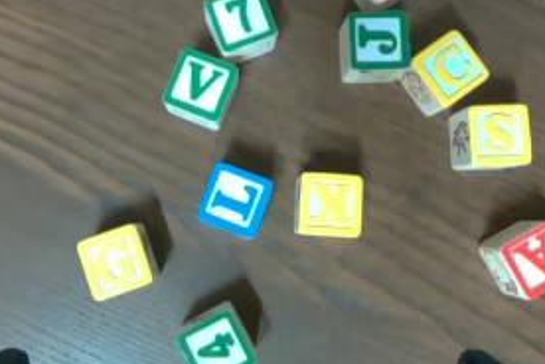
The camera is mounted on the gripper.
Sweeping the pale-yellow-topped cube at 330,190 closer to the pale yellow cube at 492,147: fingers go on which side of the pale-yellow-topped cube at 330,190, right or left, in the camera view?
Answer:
Left.
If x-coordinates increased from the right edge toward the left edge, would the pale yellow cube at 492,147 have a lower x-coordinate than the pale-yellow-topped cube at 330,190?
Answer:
Yes.
